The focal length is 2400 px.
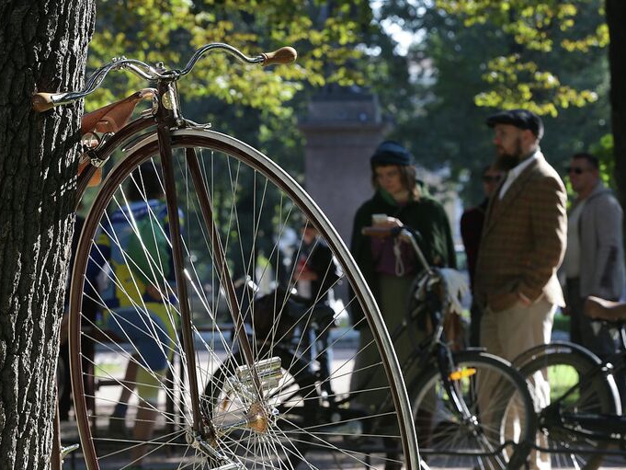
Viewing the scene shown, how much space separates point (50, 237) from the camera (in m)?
6.18

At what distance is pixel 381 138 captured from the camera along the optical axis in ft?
121

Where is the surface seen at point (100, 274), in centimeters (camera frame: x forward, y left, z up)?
(1405, 124, -23)

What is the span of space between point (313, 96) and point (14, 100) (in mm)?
31226

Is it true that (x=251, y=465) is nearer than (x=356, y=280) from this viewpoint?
No

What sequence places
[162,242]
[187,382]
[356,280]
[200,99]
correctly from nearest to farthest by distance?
1. [356,280]
2. [187,382]
3. [162,242]
4. [200,99]

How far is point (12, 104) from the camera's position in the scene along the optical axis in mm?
5989

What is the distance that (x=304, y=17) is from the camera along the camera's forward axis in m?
28.0

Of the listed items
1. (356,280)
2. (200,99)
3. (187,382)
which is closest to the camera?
(356,280)

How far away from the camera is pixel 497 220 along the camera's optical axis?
1332 centimetres

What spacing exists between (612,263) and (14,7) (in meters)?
11.6

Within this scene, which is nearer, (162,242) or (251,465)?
(251,465)

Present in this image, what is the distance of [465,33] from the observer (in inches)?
2721

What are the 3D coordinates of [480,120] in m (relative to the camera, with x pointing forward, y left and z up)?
(69.35, -4.84, 3.33)

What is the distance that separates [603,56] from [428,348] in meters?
54.9

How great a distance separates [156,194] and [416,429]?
231 centimetres

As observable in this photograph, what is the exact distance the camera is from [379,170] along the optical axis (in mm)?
14201

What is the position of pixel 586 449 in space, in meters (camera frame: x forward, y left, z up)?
(12.07, -1.38, -1.08)

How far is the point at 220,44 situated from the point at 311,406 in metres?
7.33

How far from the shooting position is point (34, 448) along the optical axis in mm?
6239

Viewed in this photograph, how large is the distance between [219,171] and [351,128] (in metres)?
28.9

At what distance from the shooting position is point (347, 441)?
1365 centimetres

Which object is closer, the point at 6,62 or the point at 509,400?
the point at 6,62
